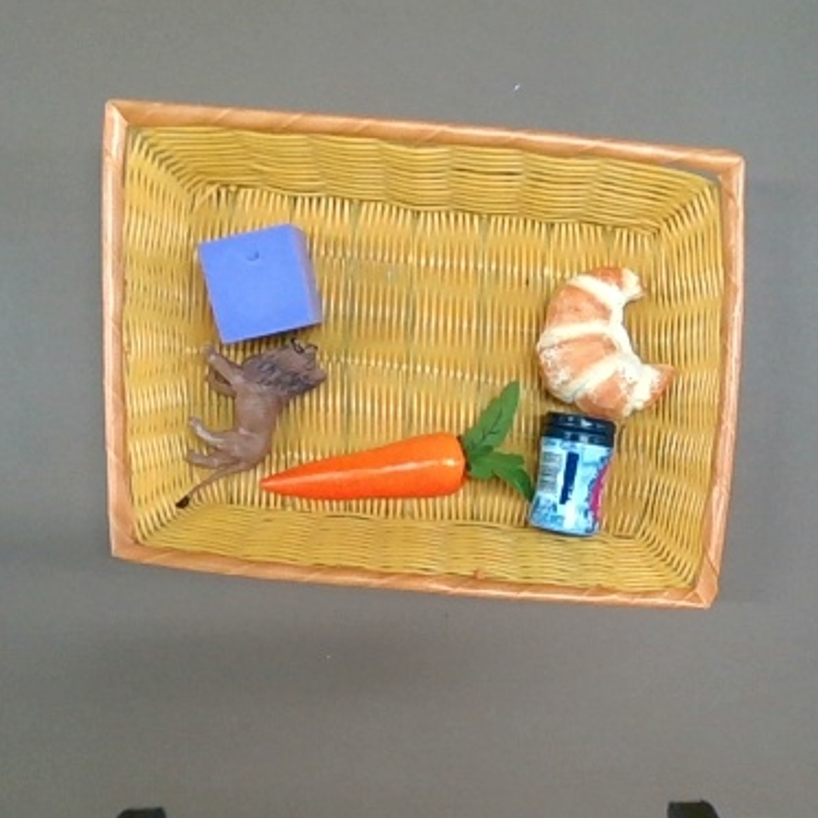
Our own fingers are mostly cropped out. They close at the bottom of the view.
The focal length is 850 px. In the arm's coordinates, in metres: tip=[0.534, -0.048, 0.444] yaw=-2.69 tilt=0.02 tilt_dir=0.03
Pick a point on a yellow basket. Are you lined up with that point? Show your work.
Yellow basket: at (419, 562)
Spot straight below the gripper: (470, 527)
Gap right in the picture ≈ -0.033 m
Gap up in the picture ≈ -0.018 m
Picture right, in the arm's axes = (cos(yaw), sin(yaw)) = (cos(-2.69), sin(-2.69)) = (-0.900, -0.436)
Picture up, in the arm's axes = (-sin(yaw), cos(yaw)) = (0.436, -0.900)
Move = gap right × picture right + gap up × picture up = -0.033 × (-0.900, -0.436) + (-0.018) × (0.436, -0.900) = (0.022, 0.031) m
New position = tip + move = (0.534, -0.048) + (0.022, 0.031) = (0.556, -0.017) m
Length of the move = √(0.022² + 0.031²) = 0.038 m
Lined up (within 0.02 m)? 0.038 ≥ 0.02, so no
